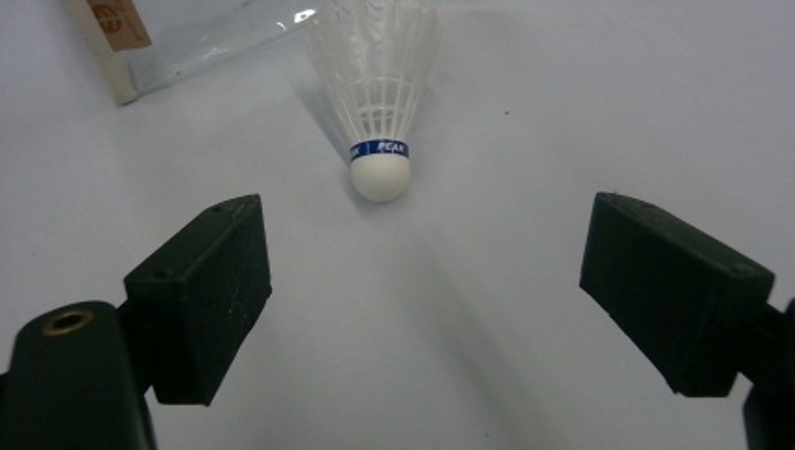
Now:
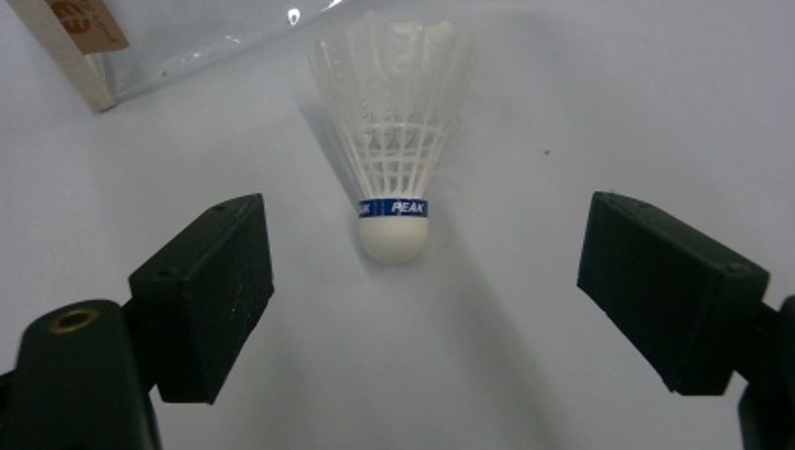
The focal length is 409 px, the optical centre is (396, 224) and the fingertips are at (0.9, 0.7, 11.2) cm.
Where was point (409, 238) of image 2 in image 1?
[393, 172]
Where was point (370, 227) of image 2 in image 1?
[359, 166]
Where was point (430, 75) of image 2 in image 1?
[402, 38]
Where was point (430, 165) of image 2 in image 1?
[408, 116]
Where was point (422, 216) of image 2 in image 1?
[404, 156]
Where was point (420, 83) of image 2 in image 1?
[395, 44]
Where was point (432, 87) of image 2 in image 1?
[405, 51]
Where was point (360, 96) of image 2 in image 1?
[347, 58]
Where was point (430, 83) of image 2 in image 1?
[403, 44]
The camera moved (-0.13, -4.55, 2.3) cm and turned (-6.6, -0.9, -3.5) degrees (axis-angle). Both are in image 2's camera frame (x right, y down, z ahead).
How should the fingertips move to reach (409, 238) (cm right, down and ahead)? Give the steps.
In image 1: (393, 172)
Lens distortion: small
Corrected for the turn = (393, 172) rotated by (6.6, 0.9, 3.5) degrees = (404, 123)
Shift in y = 123 - 238 = -115 px
Pixels from centre = 123 - 224 = -101 px
Depth = (focal length * move down - pixels from centre * move ahead) / shift = (409 * (-4.55) - (-101) * 2.3) / (-115) = (-1860.95 - (-232.3)) / (-115) = -1628.65 / (-115) = 14.2 cm
Right of the camera = (x - centre x) * depth / focal length = (409 - 396) * 14.2 / 409 = 0.5 cm
Down from the camera = (y - centre y) * depth / focal length = (238 - 224) * 14.2 / 409 = 0.5 cm
From the fingertips = (right, down, depth) - fingertips = (0.5, 0.5, 14.2) - (0.9, 0.7, 11.2) = (-0.4, -0.2, 3.0) cm
Is that point where the fingertips would close? no
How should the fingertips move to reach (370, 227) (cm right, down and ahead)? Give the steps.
In image 1: (359, 166)
Lens distortion: small
Corrected for the turn = (359, 166) rotated by (6.6, 0.9, 3.5) degrees = (370, 115)
Shift in y = 115 - 227 = -112 px
Pixels from centre = 115 - 224 = -109 px
Depth = (focal length * move down - pixels from centre * move ahead) / shift = (409 * (-4.55) - (-109) * 2.3) / (-112) = (-1860.95 - (-250.7)) / (-112) = -1610.25 / (-112) = 14.4 cm
Right of the camera = (x - centre x) * depth / focal length = (370 - 396) * 14.4 / 409 = -0.9 cm
Down from the camera = (y - centre y) * depth / focal length = (227 - 224) * 14.4 / 409 = 0.1 cm
From the fingertips = (right, down, depth) - fingertips = (-0.9, 0.1, 14.4) - (0.9, 0.7, 11.2) = (-1.8, -0.6, 3.2) cm
Is that point where the fingertips would close? no
